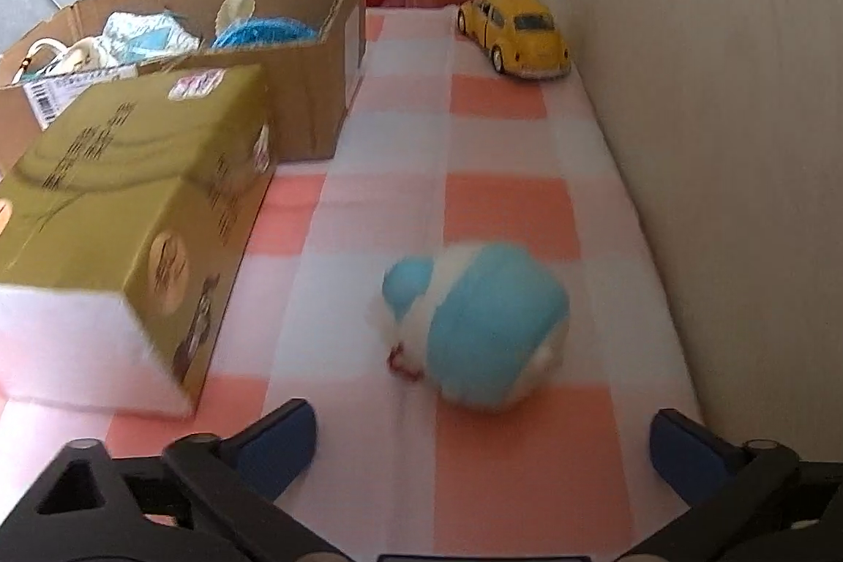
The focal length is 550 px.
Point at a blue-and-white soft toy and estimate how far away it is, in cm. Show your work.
Location: (480, 314)
Opposite edges: (396, 330), (568, 324)
Size in the image = sqrt((568 - 396)^2 + (330 - 324)^2) = 172 px
Actual size ≈ 4.7 cm
Depth = focal length * actual size / size in the image = 550 * 4.7 / 172 = 15.0 cm
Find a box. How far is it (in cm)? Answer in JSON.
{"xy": [90, 281], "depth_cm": 11.2}
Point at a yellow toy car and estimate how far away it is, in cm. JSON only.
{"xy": [512, 27], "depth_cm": 31.4}
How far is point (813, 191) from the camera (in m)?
0.121
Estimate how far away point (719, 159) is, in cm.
17.0
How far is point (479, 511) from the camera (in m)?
0.139
